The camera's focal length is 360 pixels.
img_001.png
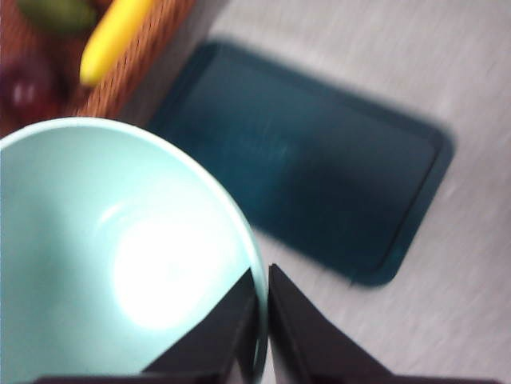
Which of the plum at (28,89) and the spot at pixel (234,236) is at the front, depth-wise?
The spot at pixel (234,236).

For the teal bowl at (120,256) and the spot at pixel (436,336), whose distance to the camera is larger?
The spot at pixel (436,336).

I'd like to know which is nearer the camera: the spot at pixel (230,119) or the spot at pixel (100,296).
The spot at pixel (100,296).

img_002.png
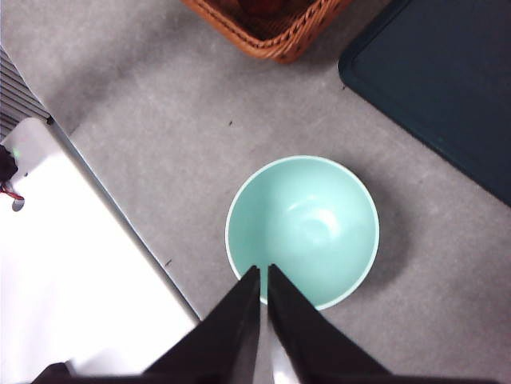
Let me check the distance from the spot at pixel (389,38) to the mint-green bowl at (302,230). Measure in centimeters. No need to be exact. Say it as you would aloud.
Twenty-one centimetres.

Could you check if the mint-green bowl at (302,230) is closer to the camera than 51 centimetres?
Yes.

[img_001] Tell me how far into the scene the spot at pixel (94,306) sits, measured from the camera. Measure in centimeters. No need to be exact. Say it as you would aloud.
Sixteen centimetres.

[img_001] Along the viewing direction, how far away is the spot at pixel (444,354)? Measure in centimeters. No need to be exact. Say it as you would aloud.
Twenty-eight centimetres.

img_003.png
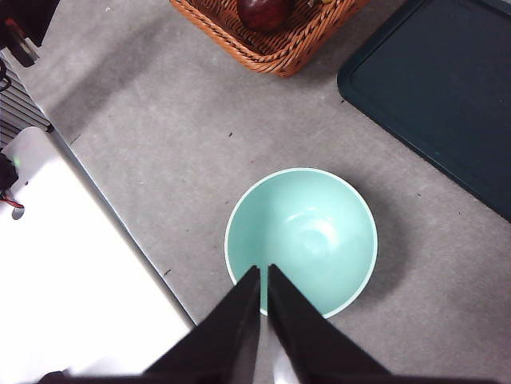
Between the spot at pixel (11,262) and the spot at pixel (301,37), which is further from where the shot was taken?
The spot at pixel (11,262).

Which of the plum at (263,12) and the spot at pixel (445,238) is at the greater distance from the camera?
The plum at (263,12).

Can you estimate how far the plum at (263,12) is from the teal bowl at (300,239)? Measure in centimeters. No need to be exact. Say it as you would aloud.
Twenty-three centimetres.

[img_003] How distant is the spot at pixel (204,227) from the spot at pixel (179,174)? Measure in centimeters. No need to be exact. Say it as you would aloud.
Seven centimetres.

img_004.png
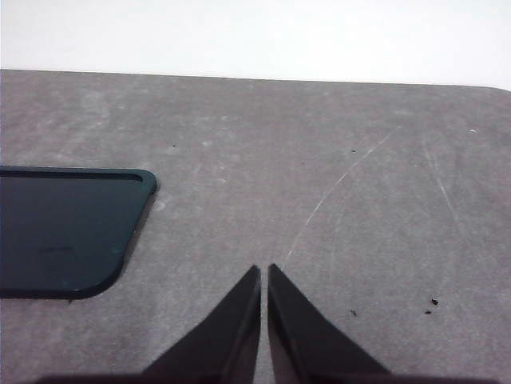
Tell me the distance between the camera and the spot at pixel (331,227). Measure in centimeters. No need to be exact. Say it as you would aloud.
Thirty-three centimetres.

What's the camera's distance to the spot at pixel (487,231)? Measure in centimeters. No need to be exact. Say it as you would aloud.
Thirty-three centimetres.

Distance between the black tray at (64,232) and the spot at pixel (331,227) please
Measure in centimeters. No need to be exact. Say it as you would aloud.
Twenty-three centimetres.

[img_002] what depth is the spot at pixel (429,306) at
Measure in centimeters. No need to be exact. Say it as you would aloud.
Twenty-eight centimetres.

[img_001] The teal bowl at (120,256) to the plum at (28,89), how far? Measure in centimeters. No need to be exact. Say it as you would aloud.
Twenty-six centimetres.

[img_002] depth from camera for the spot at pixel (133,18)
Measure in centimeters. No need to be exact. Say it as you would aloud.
Forty-eight centimetres.

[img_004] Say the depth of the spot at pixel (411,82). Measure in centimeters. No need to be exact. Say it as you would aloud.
Sixty-nine centimetres.

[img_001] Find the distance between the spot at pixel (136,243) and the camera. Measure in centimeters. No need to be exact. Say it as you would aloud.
Sixteen centimetres.

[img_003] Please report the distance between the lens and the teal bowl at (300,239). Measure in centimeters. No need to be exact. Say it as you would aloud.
Thirty-three centimetres.

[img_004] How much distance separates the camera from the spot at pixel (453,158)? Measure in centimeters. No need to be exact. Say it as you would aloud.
Forty-five centimetres.

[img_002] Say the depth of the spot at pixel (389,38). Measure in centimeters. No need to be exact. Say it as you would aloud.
Thirty-six centimetres.

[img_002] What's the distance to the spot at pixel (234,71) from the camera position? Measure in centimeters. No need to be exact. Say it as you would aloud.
Forty centimetres.

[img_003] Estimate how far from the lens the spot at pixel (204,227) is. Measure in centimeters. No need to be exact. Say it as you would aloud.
Thirty-seven centimetres.

